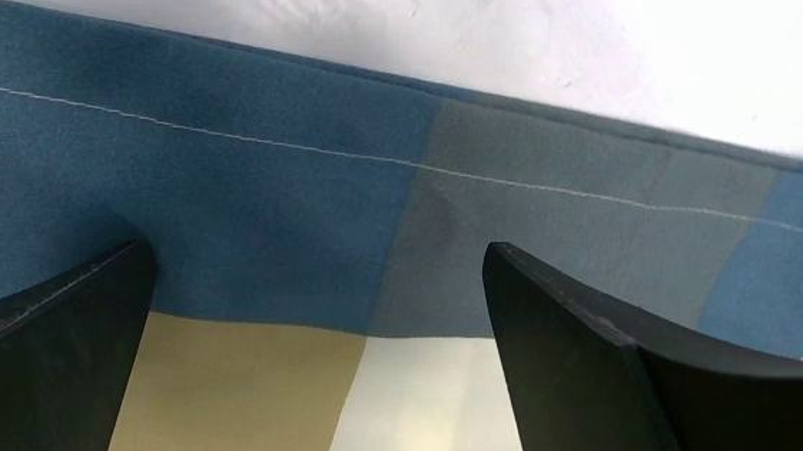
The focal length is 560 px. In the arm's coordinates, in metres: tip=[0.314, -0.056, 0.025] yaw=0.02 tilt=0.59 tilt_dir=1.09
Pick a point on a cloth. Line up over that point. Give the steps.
Cloth: pixel (321, 204)
Spot straight below the gripper: (311, 239)
Gap right in the image ≈ 0.003 m
Gap up in the image ≈ 0.011 m
Image right, in the arm's axes = (cos(yaw), sin(yaw)) = (cos(0.02), sin(0.02)) = (1.000, 0.020)
Image up, in the arm's axes = (-sin(yaw), cos(yaw)) = (-0.020, 1.000)
Move = gap right · image right + gap up · image up = 0.003 · (1.000, 0.020) + 0.011 · (-0.020, 1.000) = (0.003, 0.011) m
Goal = tip + move = (0.314, -0.056) + (0.003, 0.011) = (0.317, -0.045) m
Length of the move = √(0.003² + 0.011²) = 0.011 m
Lined up before moving (within 0.02 m)? 0.011 < 0.02, so yes
